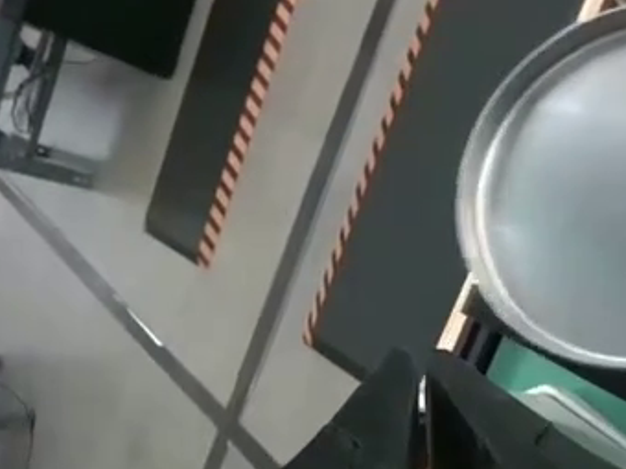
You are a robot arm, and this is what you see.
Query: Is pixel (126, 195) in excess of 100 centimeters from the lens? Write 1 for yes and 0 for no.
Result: 1
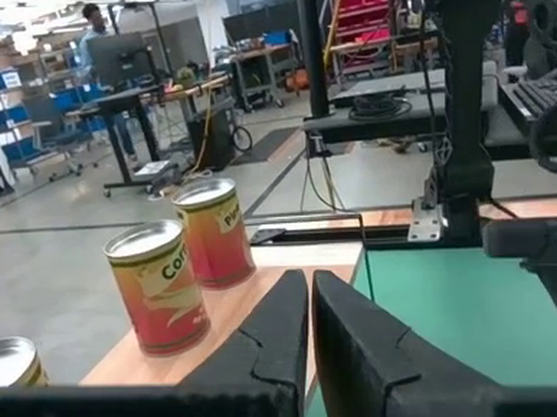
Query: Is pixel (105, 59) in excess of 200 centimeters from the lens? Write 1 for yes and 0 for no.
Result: 1
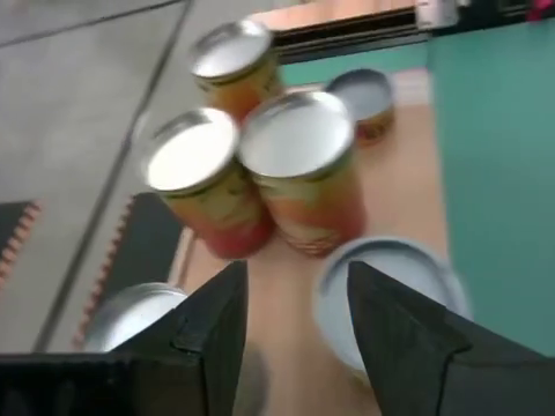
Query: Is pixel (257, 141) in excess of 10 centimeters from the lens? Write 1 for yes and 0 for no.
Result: 1
